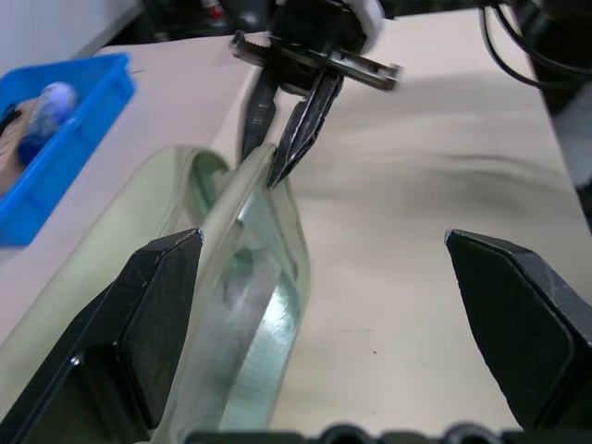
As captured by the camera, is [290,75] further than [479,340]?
Yes

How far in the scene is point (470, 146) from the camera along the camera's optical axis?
0.372m

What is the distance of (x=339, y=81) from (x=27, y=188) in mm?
382

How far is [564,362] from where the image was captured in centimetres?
6.0

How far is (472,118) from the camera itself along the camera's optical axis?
39.5 cm

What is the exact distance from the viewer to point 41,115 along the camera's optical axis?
52.4 centimetres

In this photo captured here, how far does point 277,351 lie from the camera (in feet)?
0.842

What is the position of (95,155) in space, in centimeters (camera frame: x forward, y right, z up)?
(51.4, -28.3, 9.6)

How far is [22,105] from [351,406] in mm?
646

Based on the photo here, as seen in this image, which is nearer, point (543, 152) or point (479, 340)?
point (479, 340)

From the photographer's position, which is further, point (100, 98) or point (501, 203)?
point (100, 98)

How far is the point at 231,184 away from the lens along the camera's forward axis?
0.592 feet

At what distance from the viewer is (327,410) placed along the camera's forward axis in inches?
9.72

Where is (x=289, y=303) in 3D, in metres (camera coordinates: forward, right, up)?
(0.266, -0.004, -0.059)

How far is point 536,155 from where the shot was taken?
0.349 meters

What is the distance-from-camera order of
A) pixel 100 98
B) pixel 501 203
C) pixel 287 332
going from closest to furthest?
pixel 287 332 < pixel 501 203 < pixel 100 98

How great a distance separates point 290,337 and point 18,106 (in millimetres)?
590

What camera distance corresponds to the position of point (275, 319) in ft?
0.821

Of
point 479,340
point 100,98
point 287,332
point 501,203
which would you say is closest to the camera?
point 479,340

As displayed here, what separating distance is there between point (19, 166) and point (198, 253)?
1.725 feet

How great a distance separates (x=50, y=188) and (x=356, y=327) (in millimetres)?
403

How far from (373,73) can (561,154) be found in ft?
0.837

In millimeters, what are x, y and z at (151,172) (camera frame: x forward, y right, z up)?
(199, -79, 28)
